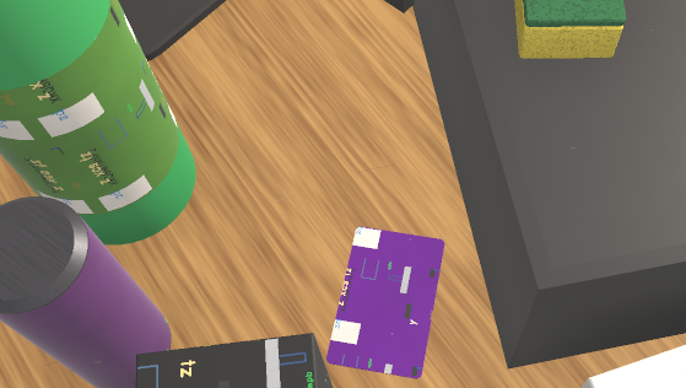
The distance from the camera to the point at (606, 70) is 0.515 m.
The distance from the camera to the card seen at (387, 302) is 0.453 m.
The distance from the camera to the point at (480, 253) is 0.454 m.
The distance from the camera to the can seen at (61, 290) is 0.330 m.
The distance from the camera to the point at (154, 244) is 0.484 m.
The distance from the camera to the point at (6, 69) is 0.339 m.
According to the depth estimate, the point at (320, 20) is 0.556 m from the camera.
